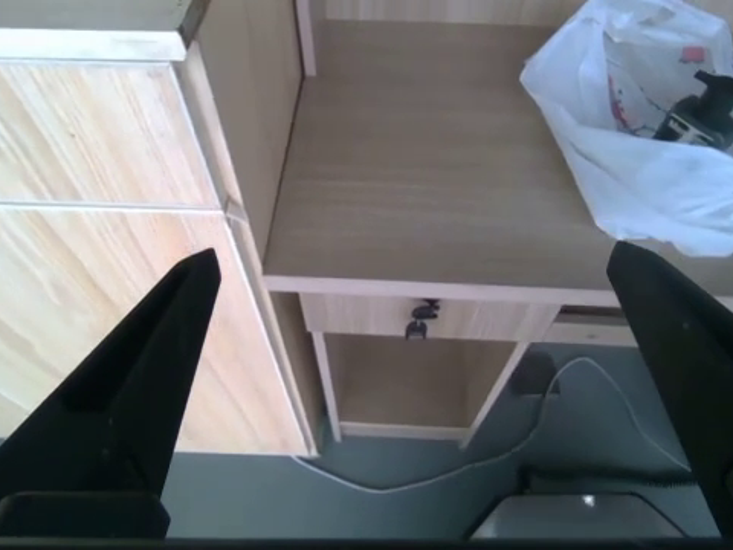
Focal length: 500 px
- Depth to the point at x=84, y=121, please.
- 329 mm or so.
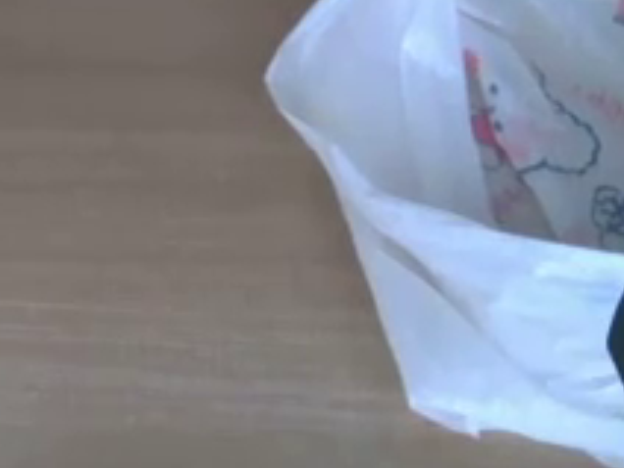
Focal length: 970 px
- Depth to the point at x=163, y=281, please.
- 515 mm or so.
